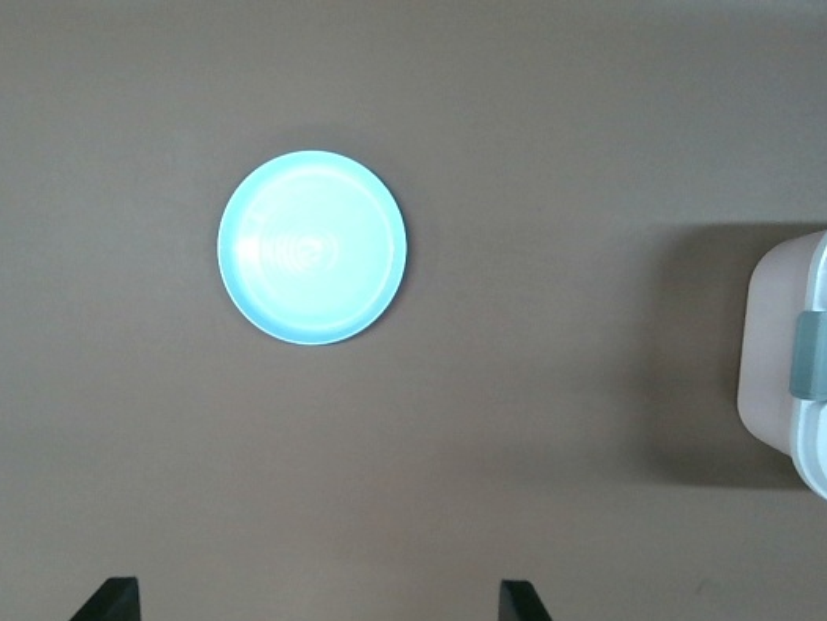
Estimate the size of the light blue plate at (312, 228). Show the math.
Actual size ≈ 18.4 cm
Edges: (312, 151), (312, 343)
Apparent size = 343 − 151 = 192 px
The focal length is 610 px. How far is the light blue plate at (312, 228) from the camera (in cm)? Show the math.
Distance = focal length × actual size ÷ apparent size = 610 × 18.4 ÷ 192 = 58.5 cm
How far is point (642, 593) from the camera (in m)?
0.63
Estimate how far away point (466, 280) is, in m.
0.60
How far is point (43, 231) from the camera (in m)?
0.63
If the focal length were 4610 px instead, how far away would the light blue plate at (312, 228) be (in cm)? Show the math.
Distance = focal length × actual size ÷ apparent size = 4610 × 18.4 ÷ 192 = 441.8 cm
